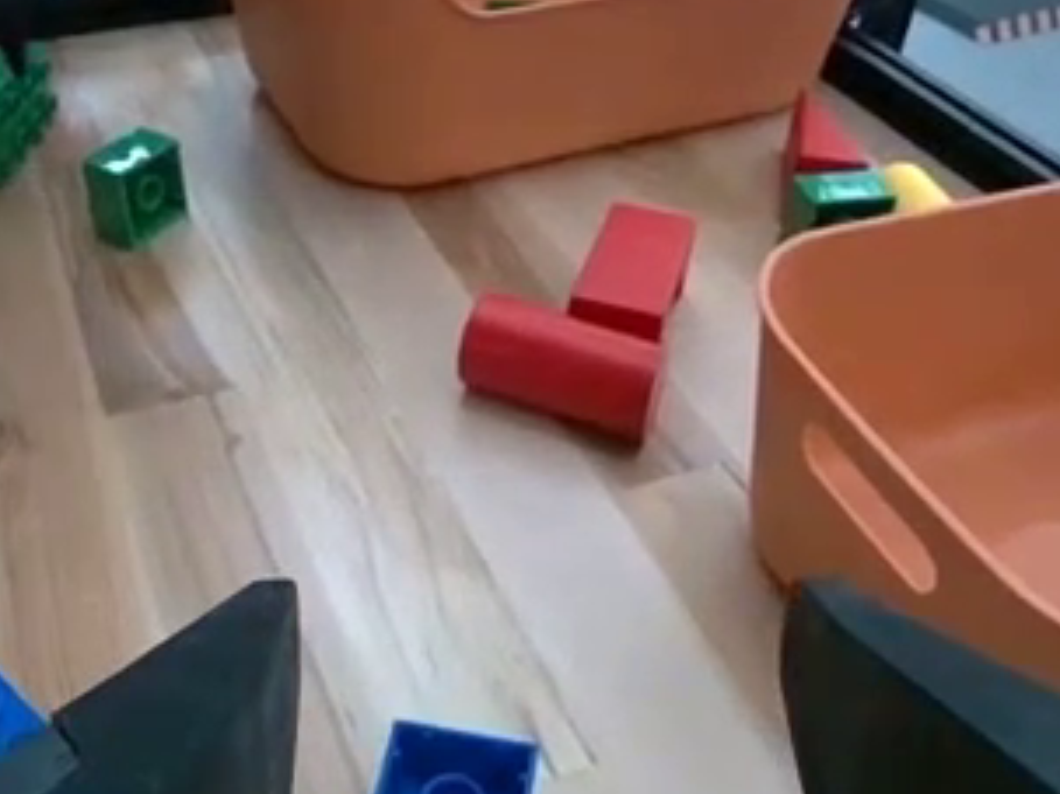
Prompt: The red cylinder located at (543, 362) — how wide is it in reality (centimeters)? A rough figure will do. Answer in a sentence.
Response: My estimate is 3 centimetres.

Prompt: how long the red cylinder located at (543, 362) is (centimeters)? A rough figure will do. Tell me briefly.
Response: close to 6 centimetres

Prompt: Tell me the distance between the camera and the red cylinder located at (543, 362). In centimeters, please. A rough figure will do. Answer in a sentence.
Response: Its depth is about 35 centimetres.

